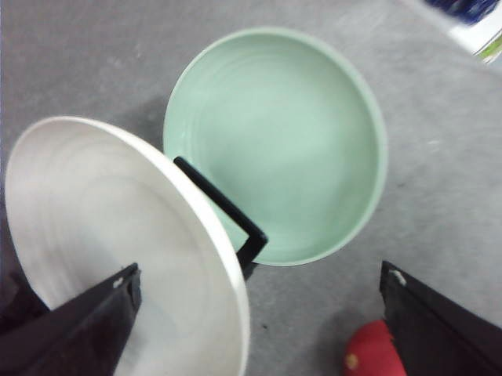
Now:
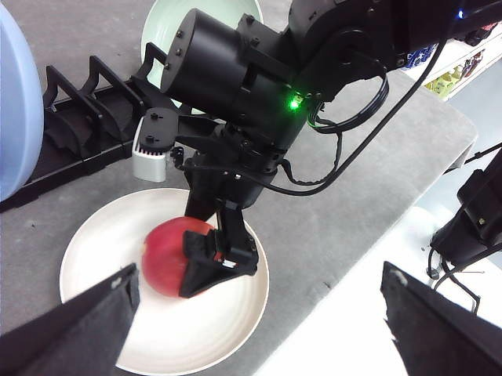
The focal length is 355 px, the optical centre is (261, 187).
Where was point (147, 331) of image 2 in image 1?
out of view
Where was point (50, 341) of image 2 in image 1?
on the gripper
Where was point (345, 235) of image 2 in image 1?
hidden
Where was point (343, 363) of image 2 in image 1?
out of view
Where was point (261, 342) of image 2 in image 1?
out of view
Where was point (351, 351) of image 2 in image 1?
out of view
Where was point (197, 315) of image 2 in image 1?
out of view
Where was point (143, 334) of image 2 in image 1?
out of view
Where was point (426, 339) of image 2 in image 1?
on the gripper
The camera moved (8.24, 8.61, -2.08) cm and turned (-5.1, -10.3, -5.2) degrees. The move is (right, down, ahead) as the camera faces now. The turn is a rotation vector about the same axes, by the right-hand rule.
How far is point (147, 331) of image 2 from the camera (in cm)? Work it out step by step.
Match in image 1: out of view, so can't triangulate
Estimated depth ≈ 34.0 cm
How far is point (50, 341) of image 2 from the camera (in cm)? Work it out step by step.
Match in image 1: it moves with the camera, so can't triangulate
Estimated depth ≈ 7.7 cm
